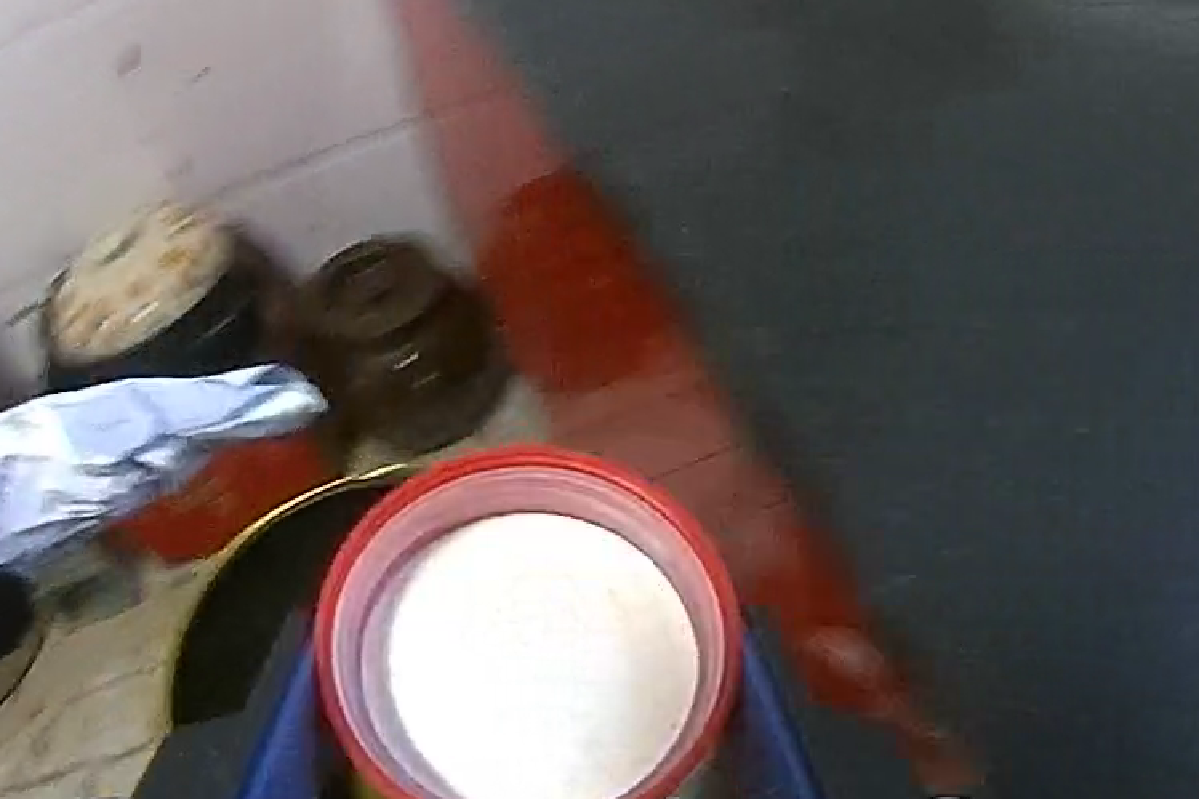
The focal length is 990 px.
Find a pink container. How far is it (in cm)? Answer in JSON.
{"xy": [503, 481], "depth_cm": 12.1}
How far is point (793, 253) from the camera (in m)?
0.230
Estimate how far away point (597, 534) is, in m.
0.121
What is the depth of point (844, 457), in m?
0.193
